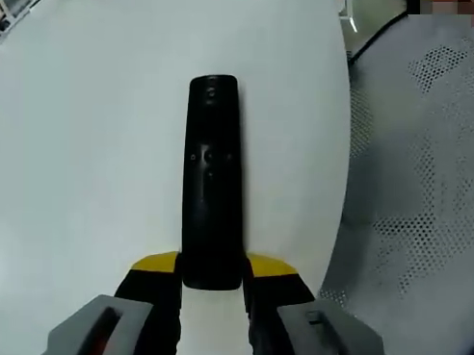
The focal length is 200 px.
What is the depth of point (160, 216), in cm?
13.2
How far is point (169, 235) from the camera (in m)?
0.13
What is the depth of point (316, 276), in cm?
11.2
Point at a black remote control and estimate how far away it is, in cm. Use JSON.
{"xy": [213, 246], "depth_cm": 10.5}
